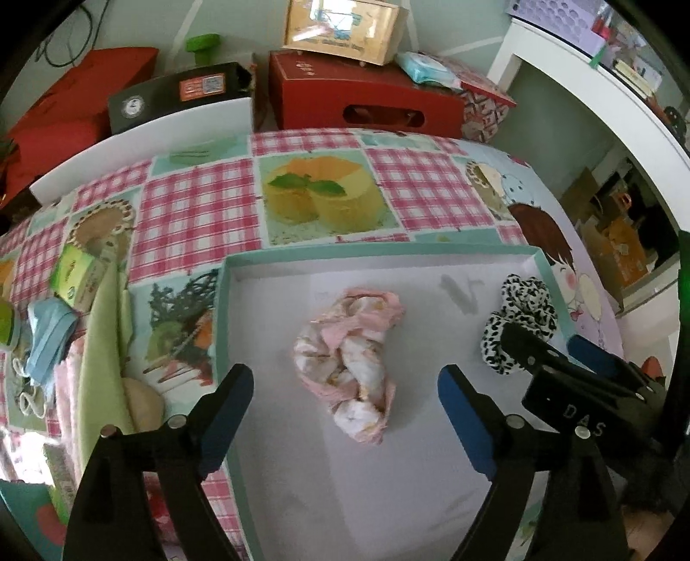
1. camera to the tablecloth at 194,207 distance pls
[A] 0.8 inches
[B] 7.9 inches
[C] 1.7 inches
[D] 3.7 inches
B
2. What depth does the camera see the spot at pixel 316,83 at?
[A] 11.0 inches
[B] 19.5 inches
A
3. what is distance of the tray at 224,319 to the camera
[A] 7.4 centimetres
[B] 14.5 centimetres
B
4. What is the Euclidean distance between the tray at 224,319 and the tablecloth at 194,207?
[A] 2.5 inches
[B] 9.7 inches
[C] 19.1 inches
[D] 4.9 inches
D
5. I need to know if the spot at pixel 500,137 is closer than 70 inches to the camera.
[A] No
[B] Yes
B
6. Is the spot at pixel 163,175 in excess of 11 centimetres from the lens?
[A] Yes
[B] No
A
